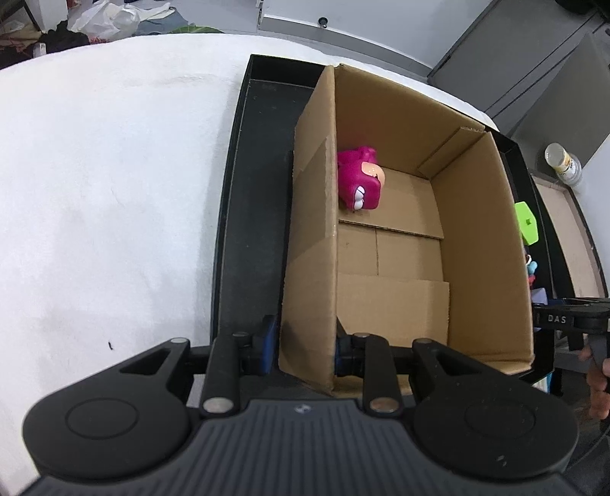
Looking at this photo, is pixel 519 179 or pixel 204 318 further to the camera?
pixel 519 179

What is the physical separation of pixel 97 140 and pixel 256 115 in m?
0.156

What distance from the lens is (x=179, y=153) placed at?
8.42 inches

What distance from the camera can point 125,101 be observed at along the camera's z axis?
0.212m

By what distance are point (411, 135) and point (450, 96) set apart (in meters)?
0.272

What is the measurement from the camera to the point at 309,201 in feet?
0.506

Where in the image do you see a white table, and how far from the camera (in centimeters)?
(107, 198), 18.5 centimeters

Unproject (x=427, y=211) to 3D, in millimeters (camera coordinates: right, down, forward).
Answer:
(121, -42, 253)

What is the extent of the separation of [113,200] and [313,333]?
0.184 metres

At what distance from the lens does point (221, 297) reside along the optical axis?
0.192m

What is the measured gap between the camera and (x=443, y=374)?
68mm

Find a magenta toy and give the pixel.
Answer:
(360, 179)

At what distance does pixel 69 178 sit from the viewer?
0.581ft

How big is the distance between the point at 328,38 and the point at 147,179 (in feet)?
4.174

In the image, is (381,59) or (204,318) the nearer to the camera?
(204,318)

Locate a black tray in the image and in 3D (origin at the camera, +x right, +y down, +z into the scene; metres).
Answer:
(236,214), at (-0.050, -0.032, 0.214)

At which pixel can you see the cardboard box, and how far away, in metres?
(484, 237), 0.191 metres

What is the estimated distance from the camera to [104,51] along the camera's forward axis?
21.8 cm

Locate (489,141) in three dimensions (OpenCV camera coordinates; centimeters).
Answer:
(15.7, -9.6, 18.6)

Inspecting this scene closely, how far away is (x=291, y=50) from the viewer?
0.956 ft

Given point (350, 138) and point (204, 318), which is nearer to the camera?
point (204, 318)
